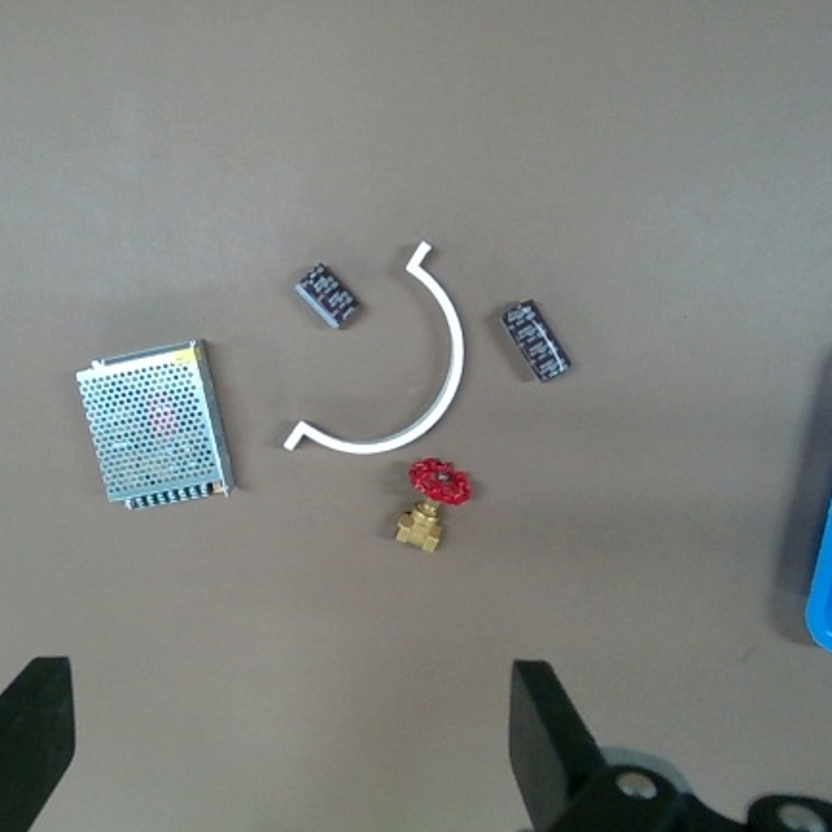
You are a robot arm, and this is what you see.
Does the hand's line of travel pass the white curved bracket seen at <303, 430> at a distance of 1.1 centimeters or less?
Nope
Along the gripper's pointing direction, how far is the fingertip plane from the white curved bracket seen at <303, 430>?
44.7 centimeters
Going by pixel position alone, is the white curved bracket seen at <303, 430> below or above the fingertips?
Above
